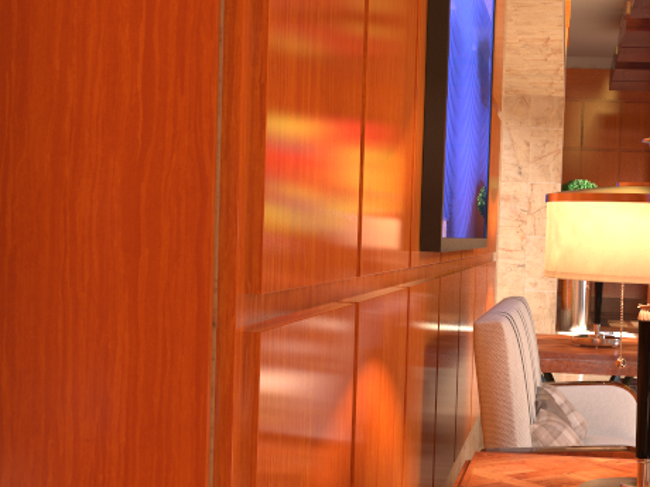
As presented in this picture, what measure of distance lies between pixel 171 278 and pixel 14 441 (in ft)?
0.98

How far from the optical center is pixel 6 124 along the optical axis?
65.8 inches

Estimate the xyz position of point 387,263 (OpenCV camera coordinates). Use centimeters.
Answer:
(14, 4, 284)

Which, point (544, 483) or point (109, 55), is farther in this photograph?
point (544, 483)

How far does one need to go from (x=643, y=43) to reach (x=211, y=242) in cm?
1215

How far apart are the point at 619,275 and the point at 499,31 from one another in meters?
4.49

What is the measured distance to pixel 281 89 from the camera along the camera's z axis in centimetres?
177

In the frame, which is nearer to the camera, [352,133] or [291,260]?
[291,260]

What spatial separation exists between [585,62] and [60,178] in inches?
768

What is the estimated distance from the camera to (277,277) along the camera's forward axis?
1.77 metres

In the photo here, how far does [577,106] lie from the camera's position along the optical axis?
20.4m

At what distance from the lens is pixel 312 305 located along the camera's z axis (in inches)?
83.9

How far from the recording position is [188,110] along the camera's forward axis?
1.62 meters

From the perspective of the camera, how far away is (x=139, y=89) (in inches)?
64.4

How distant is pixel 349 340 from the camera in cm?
237

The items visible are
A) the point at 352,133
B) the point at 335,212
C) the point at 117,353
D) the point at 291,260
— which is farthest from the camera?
the point at 352,133

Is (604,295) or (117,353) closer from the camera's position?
(117,353)

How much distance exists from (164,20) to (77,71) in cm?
13

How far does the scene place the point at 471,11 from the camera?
13.8 feet

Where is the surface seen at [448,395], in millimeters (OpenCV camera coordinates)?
(443, 548, 4465)

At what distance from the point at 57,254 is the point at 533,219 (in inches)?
486

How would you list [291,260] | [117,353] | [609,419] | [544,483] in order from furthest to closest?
[609,419] → [544,483] → [291,260] → [117,353]

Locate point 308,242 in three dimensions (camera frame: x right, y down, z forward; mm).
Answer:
(-24, -2, 1976)
